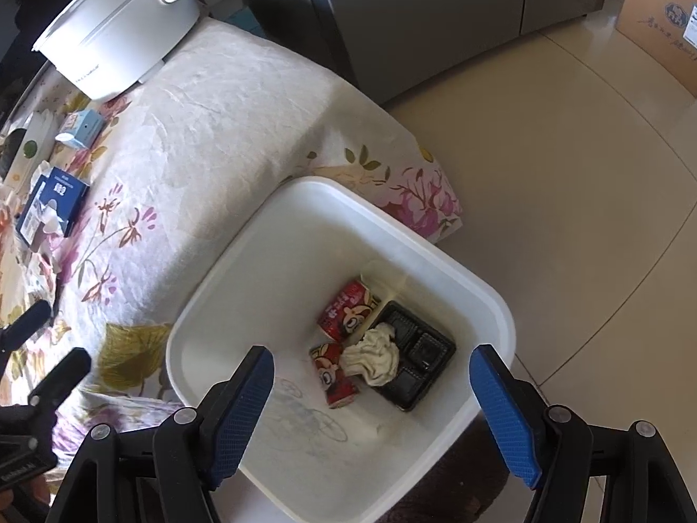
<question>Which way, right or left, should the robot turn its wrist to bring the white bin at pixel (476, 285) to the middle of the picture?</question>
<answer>Right.</answer>
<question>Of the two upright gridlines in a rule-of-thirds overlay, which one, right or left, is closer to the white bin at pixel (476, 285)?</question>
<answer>Right.</answer>
